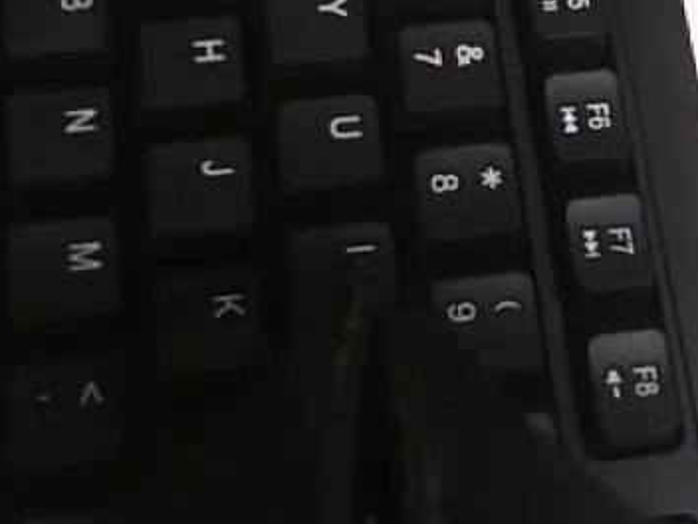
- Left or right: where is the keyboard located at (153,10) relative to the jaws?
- Left
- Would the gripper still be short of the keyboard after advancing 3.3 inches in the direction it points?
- No
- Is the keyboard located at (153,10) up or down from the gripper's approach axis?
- Up
